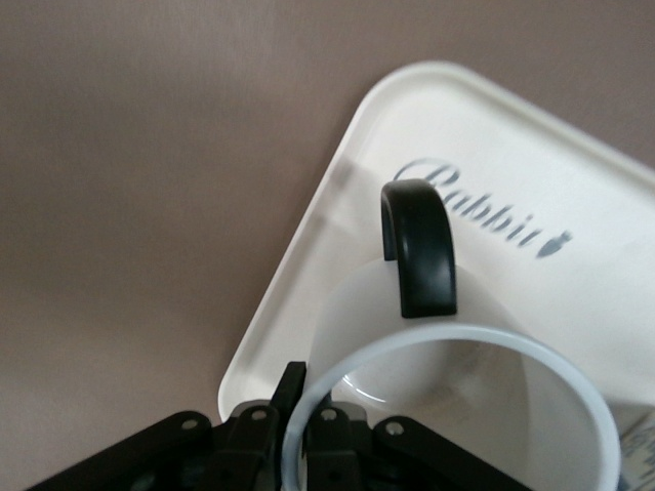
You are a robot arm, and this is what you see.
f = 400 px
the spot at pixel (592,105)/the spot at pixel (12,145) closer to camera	the spot at pixel (592,105)
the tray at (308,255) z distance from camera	19.6 centimetres
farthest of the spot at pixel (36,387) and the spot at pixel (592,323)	the spot at pixel (36,387)
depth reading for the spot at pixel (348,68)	18.1 centimetres
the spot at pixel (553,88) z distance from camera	17.3 centimetres
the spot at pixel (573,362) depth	19.5 centimetres
